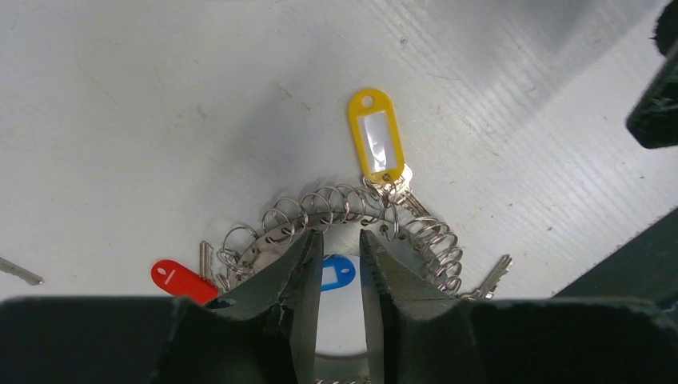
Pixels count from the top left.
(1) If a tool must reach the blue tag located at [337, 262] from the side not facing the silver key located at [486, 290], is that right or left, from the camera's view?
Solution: left
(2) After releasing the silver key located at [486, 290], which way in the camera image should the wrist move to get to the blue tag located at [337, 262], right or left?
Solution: left
